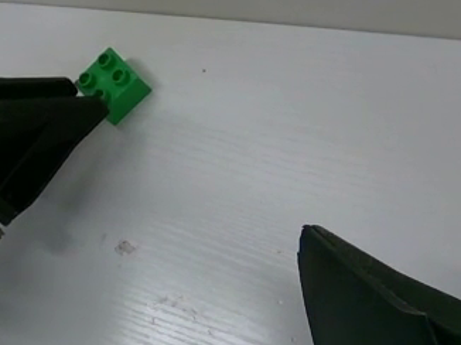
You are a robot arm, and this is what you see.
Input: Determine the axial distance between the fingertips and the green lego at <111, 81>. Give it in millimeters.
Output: Roughly 166 mm.
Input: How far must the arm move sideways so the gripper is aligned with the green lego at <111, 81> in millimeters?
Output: Left 24 mm.
